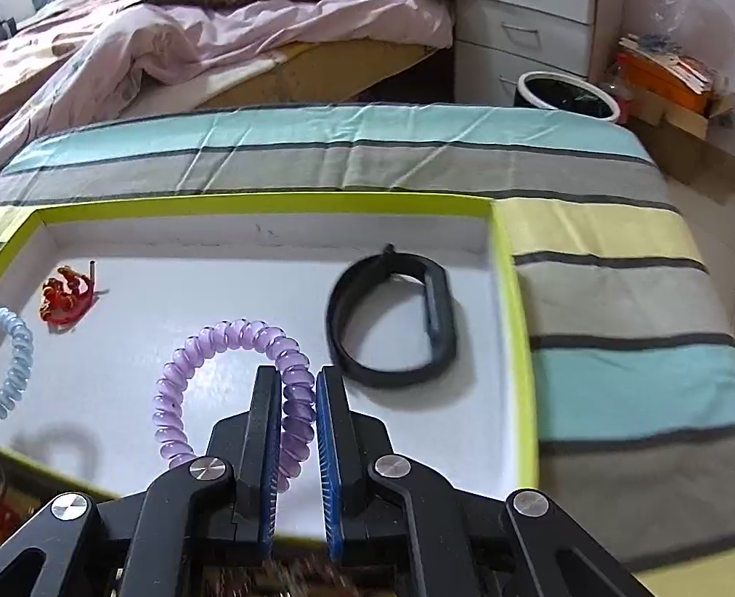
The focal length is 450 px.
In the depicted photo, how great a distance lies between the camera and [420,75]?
114.5cm

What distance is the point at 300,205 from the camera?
218 millimetres

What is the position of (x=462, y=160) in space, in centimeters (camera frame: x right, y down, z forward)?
(6.4, -8.8, 27.9)

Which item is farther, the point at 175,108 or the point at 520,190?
the point at 175,108

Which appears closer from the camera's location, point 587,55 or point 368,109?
point 368,109

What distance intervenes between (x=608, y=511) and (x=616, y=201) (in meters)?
0.188

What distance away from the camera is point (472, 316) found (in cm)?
20.1

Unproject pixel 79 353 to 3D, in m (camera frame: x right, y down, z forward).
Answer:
(-0.145, 0.031, 0.192)

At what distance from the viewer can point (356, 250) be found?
0.227 meters

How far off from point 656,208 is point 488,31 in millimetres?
974

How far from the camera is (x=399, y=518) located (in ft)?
0.235

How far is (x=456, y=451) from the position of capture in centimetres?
16.2

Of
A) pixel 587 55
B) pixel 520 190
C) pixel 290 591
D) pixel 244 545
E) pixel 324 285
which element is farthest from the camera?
pixel 587 55

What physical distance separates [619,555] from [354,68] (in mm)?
998

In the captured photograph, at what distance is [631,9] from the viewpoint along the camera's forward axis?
3.106 feet

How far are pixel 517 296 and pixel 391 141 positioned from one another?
17.0 centimetres

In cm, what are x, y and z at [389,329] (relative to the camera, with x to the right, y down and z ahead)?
(1.0, 1.4, 19.8)

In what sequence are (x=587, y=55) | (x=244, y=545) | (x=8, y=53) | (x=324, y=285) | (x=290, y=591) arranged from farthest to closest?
(x=8, y=53)
(x=587, y=55)
(x=324, y=285)
(x=290, y=591)
(x=244, y=545)

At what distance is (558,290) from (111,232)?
0.828 feet

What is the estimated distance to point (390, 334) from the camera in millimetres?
196

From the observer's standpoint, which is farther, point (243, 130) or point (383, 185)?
point (243, 130)

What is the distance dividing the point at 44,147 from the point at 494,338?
0.444 metres

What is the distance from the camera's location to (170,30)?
610 mm
